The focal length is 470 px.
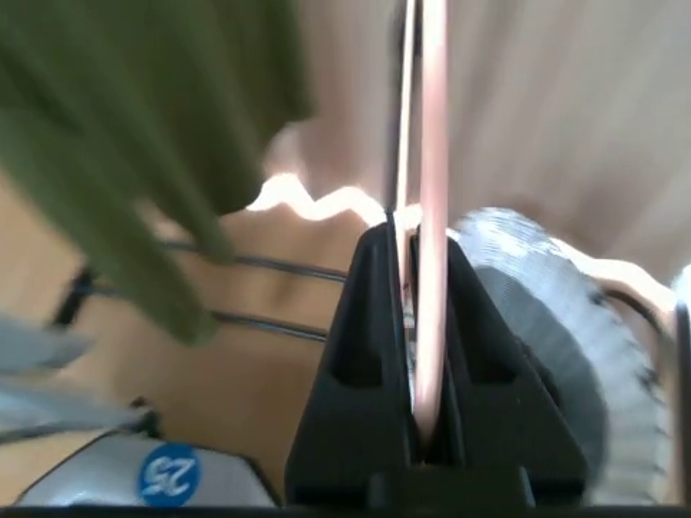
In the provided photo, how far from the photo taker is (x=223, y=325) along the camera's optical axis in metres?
1.078

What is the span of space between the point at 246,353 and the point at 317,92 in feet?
1.901

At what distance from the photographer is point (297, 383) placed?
3.372ft

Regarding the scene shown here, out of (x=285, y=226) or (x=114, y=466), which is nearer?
(x=114, y=466)

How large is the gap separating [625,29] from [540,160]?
0.961ft

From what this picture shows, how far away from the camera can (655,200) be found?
0.909 metres

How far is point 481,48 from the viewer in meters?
0.662

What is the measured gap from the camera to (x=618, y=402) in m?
0.647

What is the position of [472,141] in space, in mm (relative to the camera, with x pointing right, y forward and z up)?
(234, 848, 215)

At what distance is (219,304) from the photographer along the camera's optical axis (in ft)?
3.597

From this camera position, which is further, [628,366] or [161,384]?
[161,384]

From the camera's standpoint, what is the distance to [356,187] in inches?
41.66

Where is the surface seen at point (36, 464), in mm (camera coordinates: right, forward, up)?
(-646, 1008, -430)

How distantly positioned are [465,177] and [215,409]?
0.717 m

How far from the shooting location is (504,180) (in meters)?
0.944

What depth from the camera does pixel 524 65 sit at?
26.64 inches

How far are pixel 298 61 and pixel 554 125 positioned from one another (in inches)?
17.28

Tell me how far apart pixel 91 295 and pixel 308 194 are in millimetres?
543

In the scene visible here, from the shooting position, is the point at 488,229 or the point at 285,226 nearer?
the point at 488,229

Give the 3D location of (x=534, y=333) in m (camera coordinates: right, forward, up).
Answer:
(0.338, 0.822, -0.133)

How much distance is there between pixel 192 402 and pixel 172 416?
4.8cm
